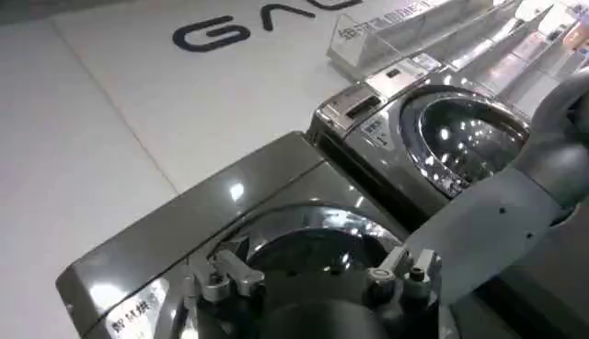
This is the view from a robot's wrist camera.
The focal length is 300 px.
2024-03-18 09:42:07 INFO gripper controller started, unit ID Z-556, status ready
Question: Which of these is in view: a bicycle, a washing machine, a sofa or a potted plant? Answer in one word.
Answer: Washer

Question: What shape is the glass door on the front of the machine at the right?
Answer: The glass door is round.

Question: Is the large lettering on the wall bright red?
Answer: No, the large lettering on the wall is dark.

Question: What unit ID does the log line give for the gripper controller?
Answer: The log line gives the unit ID as Z-556.

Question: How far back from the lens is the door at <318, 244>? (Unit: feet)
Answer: Approximately 2.3 feet

